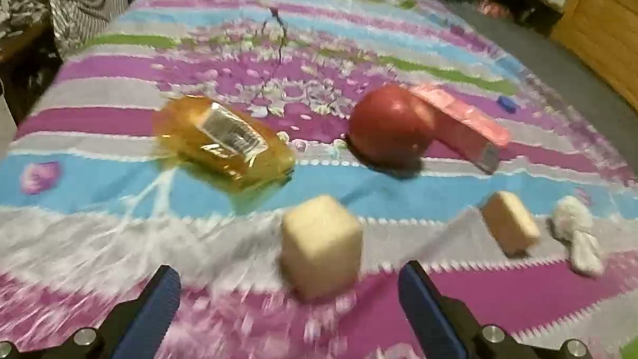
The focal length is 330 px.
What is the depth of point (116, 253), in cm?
17.6
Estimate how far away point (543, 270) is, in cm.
20.8
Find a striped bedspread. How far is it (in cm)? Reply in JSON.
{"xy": [85, 238], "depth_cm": 17.9}
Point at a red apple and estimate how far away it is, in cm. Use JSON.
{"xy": [388, 124], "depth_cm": 25.6}
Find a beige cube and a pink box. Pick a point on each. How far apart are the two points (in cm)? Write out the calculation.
Beige cube: at (321, 244), depth ≈ 15.6 cm
Pink box: at (463, 124), depth ≈ 31.2 cm
Difference in the image plane ≈ 19.6 cm
Depth difference = 31.2 - 15.6 = 15.6 cm
Straight-line distance = sqrt(difference in the image plane^2 + depth difference^2) = sqrt(19.6^2 + 15.6^2) = 25.1 cm
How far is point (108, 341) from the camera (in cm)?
6.5
